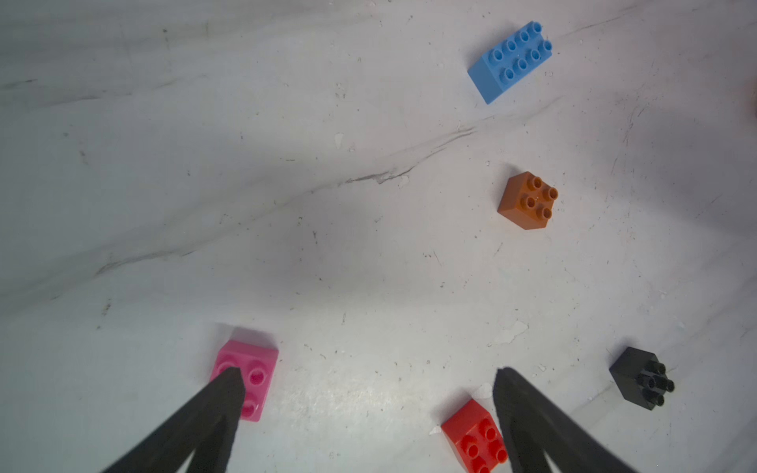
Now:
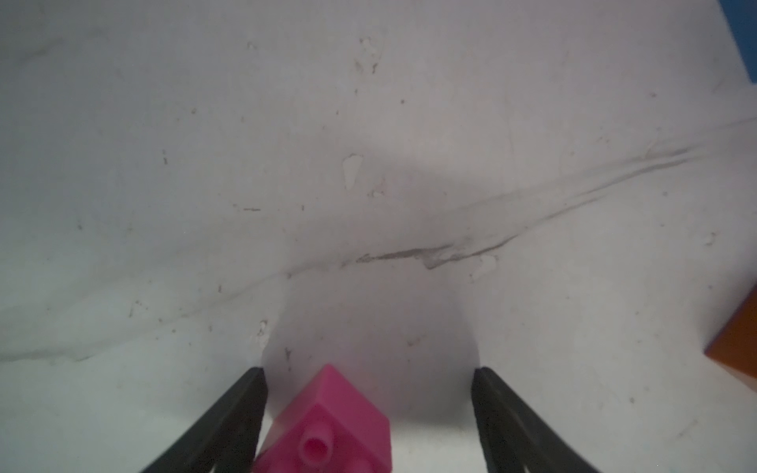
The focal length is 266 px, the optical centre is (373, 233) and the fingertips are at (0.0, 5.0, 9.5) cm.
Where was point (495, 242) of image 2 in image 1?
[406, 169]
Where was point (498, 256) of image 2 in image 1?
[408, 175]
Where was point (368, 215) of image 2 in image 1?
[349, 160]
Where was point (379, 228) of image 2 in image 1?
[355, 166]
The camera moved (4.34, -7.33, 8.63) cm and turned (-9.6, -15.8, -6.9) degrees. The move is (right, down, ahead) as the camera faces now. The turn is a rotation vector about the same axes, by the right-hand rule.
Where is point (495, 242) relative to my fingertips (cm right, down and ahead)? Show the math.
In image 1: (406, 169)
Lens distortion: small, but non-square pixels can throw off triangulation
Estimated depth ~ 9.1 cm
Right of the camera = (x - centre x) * depth / focal length = (495 - 373) * 9.1 / 266 = 4.2 cm
Down from the camera = (y - centre y) * depth / focal length = (242 - 233) * 9.1 / 266 = 0.3 cm
From the fingertips = (right, down, depth) - fingertips = (4.2, 0.3, 9.1) - (0.0, 5.0, 9.5) = (4.2, -4.7, -0.4) cm
Between the fingers? no
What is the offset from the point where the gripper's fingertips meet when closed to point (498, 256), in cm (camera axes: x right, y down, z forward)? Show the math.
In image 1: (408, 175)
Lens distortion: small, but non-square pixels can throw off triangulation
Estimated depth ~ 9.2 cm
Right of the camera = (x - centre x) * depth / focal length = (498 - 373) * 9.2 / 266 = 4.3 cm
Down from the camera = (y - centre y) * depth / focal length = (256 - 233) * 9.2 / 266 = 0.8 cm
From the fingertips = (right, down, depth) - fingertips = (4.3, 0.8, 9.2) - (0.0, 5.0, 9.5) = (4.3, -4.2, -0.3) cm
Between the fingers? no
